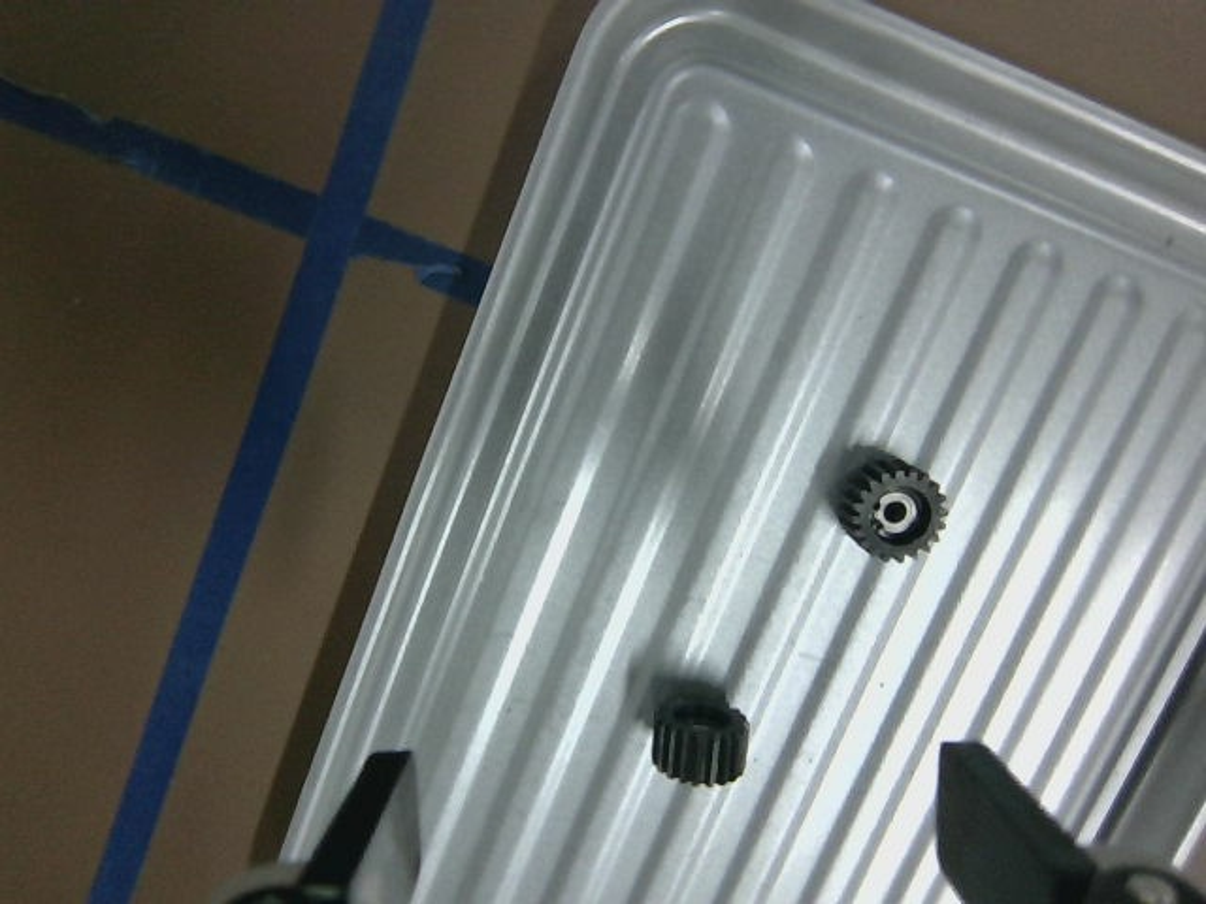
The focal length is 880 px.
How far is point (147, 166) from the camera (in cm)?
18.9
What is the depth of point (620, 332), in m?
0.196
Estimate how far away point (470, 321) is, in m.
0.196
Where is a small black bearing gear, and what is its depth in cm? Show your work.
Position in the image: (890, 507)
Edge pixels: (843, 486), (938, 533)
Span in the image = sqrt((938 - 843)^2 + (533 - 486)^2) = 106 px
True span: about 2.2 cm
Depth = focal length * true span / span in the image = 880 * 2.2 / 106 = 18.3 cm
